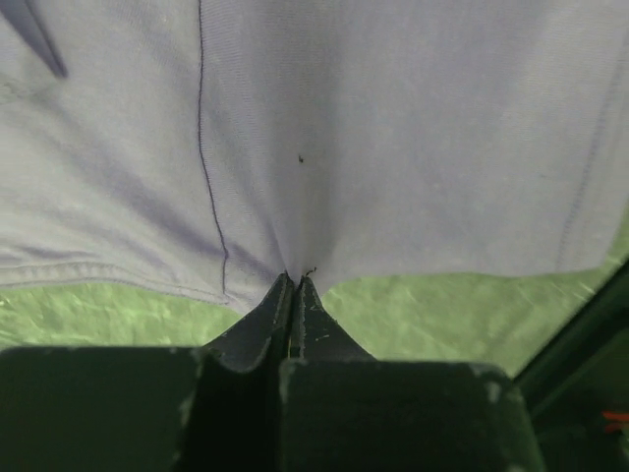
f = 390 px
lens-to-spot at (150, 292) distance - 7.1in.
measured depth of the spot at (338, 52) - 4.8in.
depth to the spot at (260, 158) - 5.6in.
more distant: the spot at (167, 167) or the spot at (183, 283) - The spot at (183, 283).
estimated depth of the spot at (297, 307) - 4.3in.
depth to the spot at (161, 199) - 5.9in.
